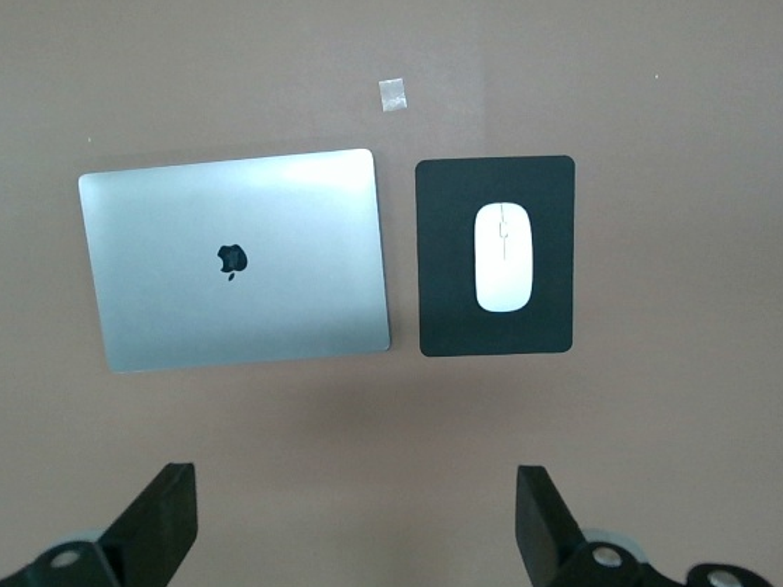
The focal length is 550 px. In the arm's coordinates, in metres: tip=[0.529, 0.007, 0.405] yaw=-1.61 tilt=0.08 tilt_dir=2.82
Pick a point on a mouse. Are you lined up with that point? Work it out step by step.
Mouse: pixel (504, 253)
Going straight down, the gripper lands at: (390, 267)
Error right in the image ~ 0.119 m
Error up in the image ~ 0.013 m
Image right, in the arm's axes = (cos(yaw), sin(yaw)) = (cos(-1.61), sin(-1.61)) = (-0.039, -0.999)
Image up, in the arm's axes = (-sin(yaw), cos(yaw)) = (0.999, -0.039)
Move = error right * image right + error up * image up = 0.119 * (-0.039, -0.999) + 0.013 * (0.999, -0.039) = (0.008, -0.119) m
Target = tip + move = (0.529, 0.007) + (0.008, -0.119) = (0.537, -0.112) m
Distance to move = sqrt(0.008**2 + (-0.119)**2) = 0.119 m
Lined up (within 0.02 m)? 0.119 >= 0.02, so no
